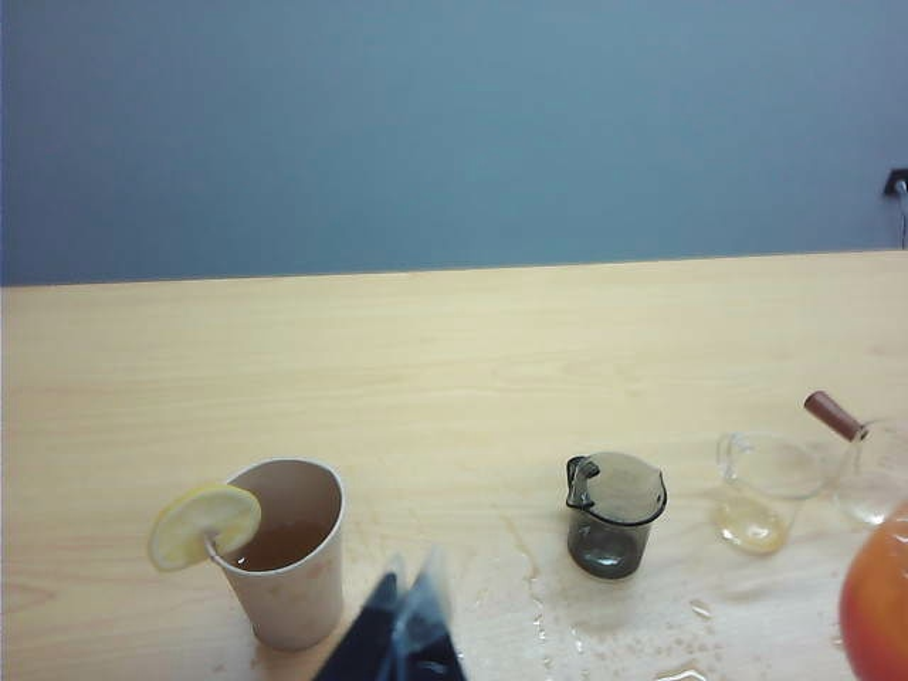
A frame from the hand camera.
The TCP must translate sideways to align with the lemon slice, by 4.9 in to the left.
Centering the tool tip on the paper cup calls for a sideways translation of 3.0 in to the left.
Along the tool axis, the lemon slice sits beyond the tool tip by 6.9 in.
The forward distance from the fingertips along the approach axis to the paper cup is 6.3 in.
